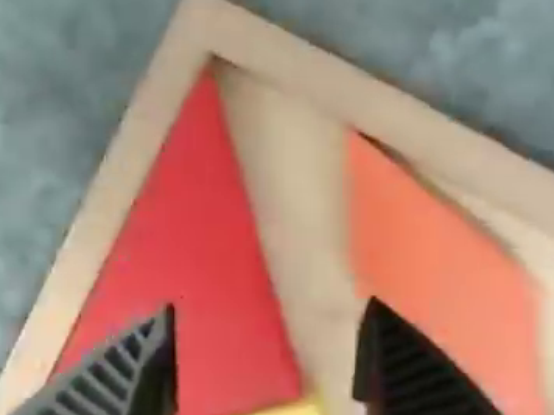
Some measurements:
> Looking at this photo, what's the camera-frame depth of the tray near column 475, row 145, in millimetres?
135
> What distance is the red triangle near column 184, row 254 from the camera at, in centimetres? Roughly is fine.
14
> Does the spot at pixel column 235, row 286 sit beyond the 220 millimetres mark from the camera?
Nope.
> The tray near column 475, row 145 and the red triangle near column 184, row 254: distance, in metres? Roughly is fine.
0.06
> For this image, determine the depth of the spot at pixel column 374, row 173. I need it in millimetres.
141
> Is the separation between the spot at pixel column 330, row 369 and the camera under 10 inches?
Yep.
